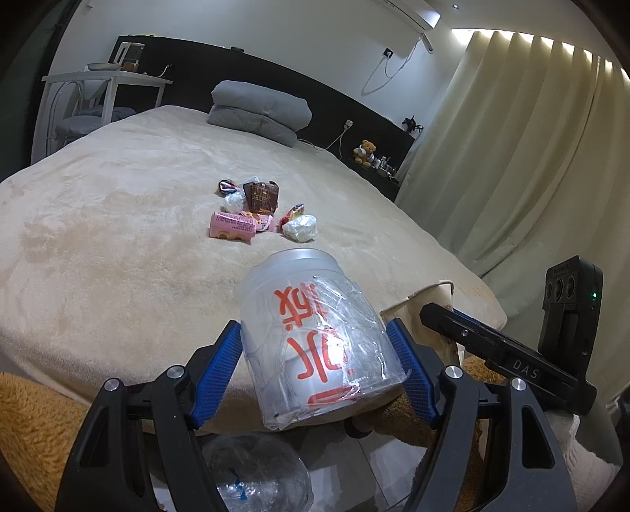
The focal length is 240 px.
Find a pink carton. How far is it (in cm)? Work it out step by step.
Pixel: (232, 226)
Endpoints: (230, 239), (234, 214)
Apparent span = √((234 - 230)² + (239 - 214)²) = 25 px
Actual span ≈ 3.5 cm
Distance from the camera = focal length × actual span / apparent span = 240 × 3.5 / 25 = 33.6 cm
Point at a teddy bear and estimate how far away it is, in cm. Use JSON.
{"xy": [364, 153], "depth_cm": 207.3}
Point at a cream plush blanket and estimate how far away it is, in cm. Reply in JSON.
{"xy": [114, 279], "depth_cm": 18.7}
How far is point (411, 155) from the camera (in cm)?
224.6
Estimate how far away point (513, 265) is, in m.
0.995
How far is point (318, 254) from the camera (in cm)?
11.5
